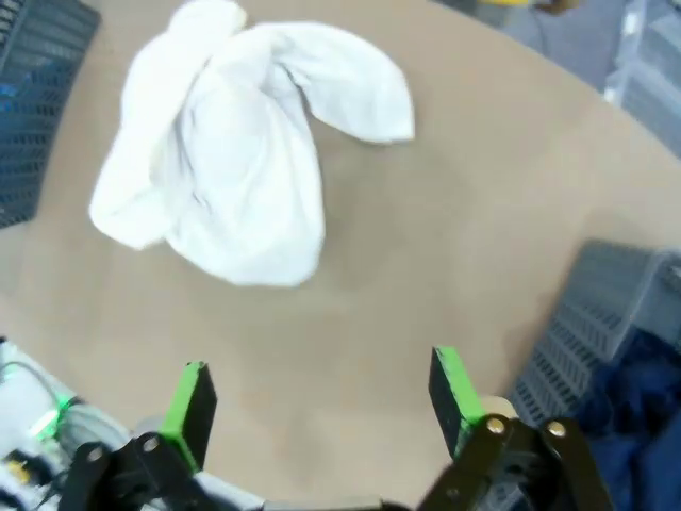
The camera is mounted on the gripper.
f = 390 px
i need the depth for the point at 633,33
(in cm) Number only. 88.9
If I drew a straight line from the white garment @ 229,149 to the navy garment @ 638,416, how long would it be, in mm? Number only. 363
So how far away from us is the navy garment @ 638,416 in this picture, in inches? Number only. 8.4
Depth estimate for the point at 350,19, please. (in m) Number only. 0.313
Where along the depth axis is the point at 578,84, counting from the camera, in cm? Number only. 30.4
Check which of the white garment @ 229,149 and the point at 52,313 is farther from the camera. point at 52,313
